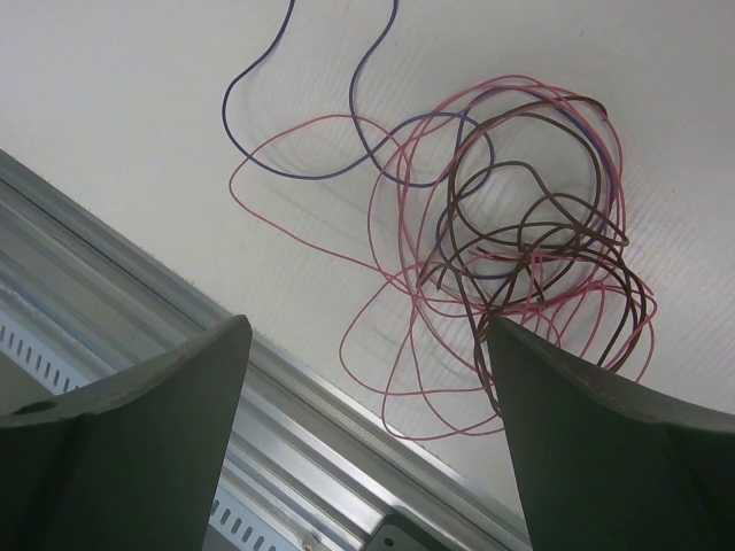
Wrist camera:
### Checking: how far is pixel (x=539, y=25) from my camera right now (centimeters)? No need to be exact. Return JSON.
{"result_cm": 21}

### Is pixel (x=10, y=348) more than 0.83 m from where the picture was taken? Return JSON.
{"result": false}

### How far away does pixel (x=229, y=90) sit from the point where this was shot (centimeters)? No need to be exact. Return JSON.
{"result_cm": 26}

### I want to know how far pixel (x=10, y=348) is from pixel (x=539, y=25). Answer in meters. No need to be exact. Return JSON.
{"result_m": 0.47}

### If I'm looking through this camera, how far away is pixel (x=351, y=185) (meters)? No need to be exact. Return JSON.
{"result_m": 0.26}

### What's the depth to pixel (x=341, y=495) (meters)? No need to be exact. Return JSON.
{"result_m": 0.30}

